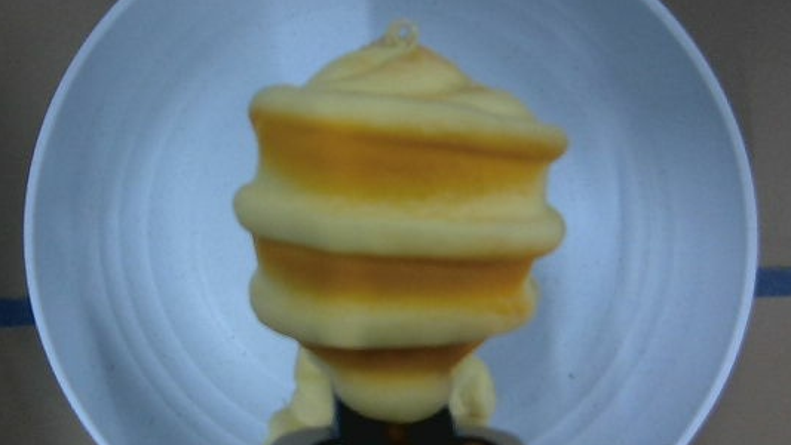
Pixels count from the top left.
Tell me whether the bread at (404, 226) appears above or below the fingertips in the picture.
Above
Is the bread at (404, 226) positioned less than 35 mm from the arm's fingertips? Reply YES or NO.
NO
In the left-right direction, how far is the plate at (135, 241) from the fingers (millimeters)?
Left by 73 mm
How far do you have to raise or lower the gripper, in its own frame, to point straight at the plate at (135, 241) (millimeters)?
Up by 24 mm
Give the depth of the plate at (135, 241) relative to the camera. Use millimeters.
~214 mm
